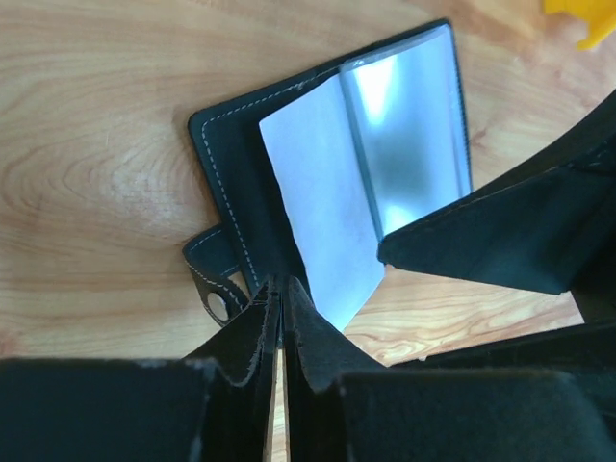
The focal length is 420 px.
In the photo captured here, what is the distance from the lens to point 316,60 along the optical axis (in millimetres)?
174

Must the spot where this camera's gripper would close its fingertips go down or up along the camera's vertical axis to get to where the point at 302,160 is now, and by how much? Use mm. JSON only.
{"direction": "up", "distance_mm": 47}

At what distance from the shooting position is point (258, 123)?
0.155 m

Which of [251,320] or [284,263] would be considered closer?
[251,320]

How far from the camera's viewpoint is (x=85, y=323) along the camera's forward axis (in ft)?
0.435

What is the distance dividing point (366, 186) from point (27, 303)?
0.461ft

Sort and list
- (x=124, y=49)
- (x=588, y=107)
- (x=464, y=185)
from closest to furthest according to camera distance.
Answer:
1. (x=124, y=49)
2. (x=464, y=185)
3. (x=588, y=107)

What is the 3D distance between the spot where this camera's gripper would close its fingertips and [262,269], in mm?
20

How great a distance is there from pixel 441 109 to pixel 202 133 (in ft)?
0.433

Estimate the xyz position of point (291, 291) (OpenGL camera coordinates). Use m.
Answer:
(-0.005, -0.018, -0.126)

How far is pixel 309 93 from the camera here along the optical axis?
0.167 meters

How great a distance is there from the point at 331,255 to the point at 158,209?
0.244 feet

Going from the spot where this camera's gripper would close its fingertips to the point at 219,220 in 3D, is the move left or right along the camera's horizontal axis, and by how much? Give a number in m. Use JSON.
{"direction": "left", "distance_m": 0.024}

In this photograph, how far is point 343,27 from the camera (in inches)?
7.10

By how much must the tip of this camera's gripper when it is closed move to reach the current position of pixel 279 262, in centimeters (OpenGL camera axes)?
(-0.2, 0.6, -2.2)

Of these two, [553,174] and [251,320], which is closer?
[251,320]

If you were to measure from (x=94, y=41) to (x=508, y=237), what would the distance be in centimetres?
15.3

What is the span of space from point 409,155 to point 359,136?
3.4 centimetres

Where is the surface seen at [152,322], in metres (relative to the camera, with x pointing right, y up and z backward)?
(-0.057, -0.033, -0.147)

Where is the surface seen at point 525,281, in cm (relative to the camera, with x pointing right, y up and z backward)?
(8.6, -2.0, -16.9)

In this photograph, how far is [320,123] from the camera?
0.560ft

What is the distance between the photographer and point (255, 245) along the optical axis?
16.4cm

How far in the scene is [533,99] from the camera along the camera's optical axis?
29.7 cm

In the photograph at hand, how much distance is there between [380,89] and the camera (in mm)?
192

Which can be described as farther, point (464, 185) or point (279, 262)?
point (464, 185)

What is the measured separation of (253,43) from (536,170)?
0.109 meters

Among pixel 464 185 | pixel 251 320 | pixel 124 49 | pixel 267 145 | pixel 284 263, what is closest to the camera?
pixel 251 320
